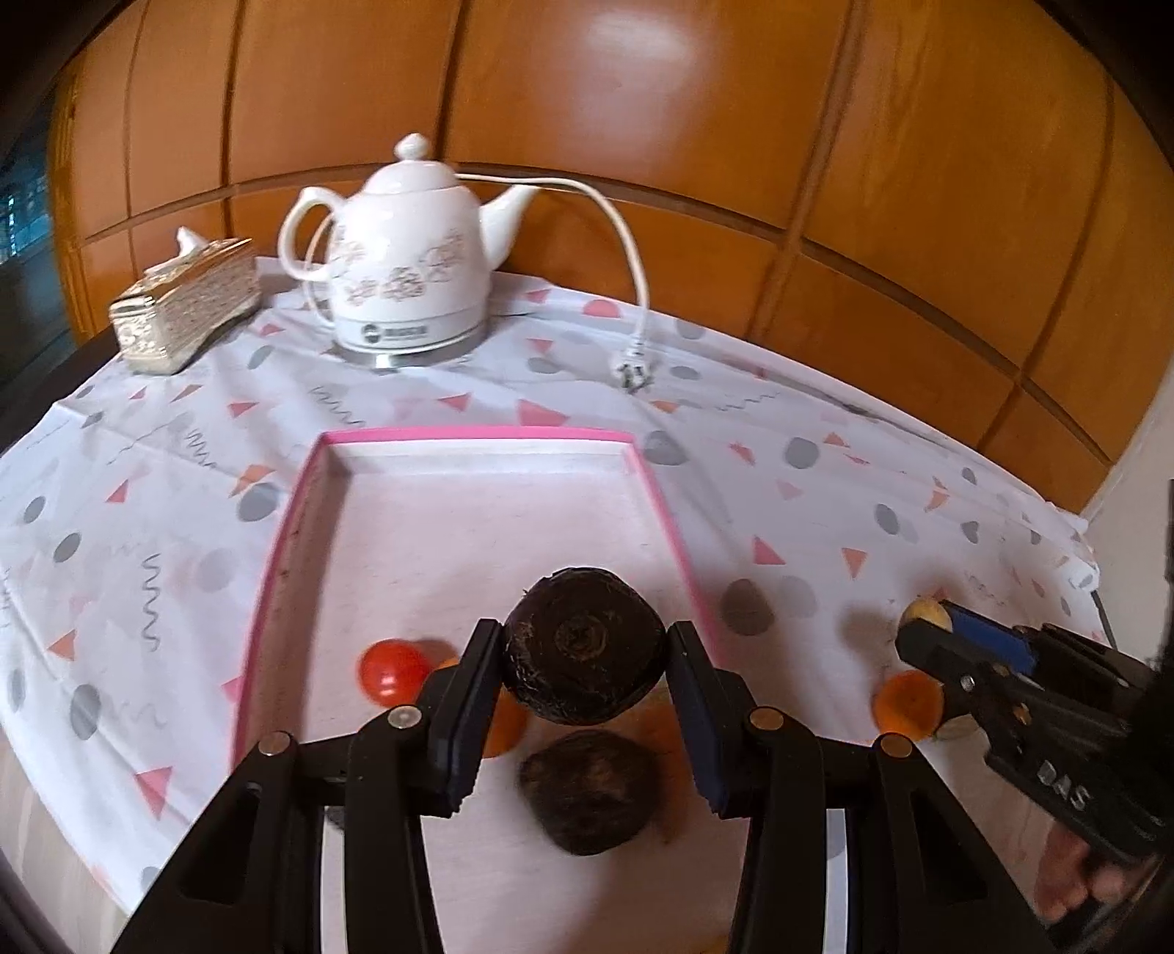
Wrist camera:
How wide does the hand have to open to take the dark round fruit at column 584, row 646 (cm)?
About 4.0 centimetres
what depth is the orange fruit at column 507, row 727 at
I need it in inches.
About 5.6 inches
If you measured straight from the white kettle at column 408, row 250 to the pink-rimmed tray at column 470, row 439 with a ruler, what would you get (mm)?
About 170 millimetres
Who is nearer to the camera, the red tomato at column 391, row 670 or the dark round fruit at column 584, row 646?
The dark round fruit
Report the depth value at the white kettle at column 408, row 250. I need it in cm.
About 27.8 centimetres
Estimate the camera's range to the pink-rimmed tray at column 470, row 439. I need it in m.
About 0.249 metres
